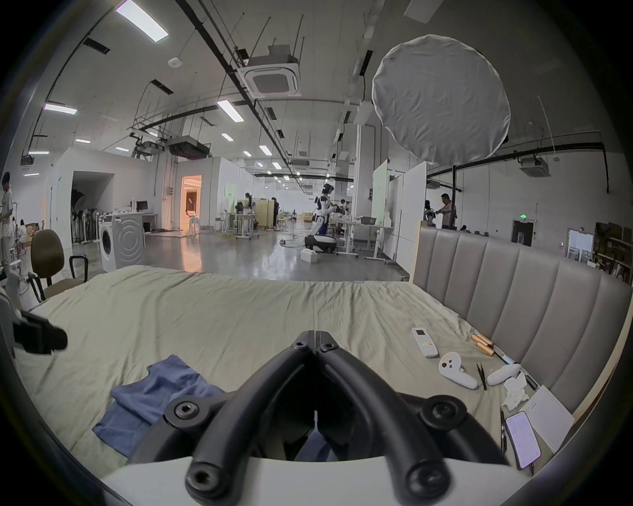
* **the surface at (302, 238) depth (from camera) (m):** 5.725
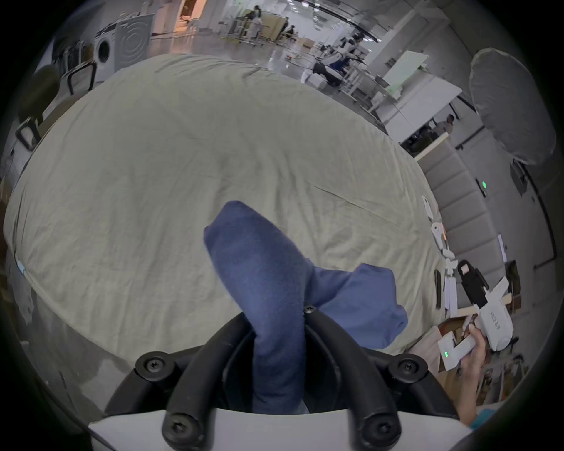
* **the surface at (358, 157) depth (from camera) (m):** 0.546
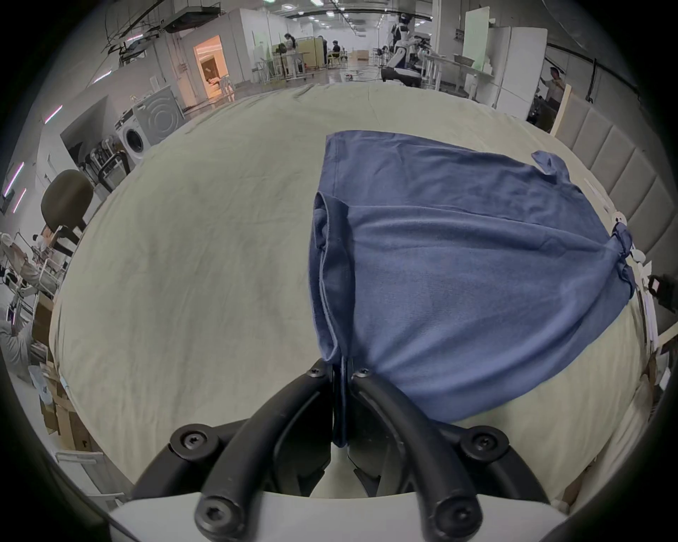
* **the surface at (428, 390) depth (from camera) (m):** 0.109
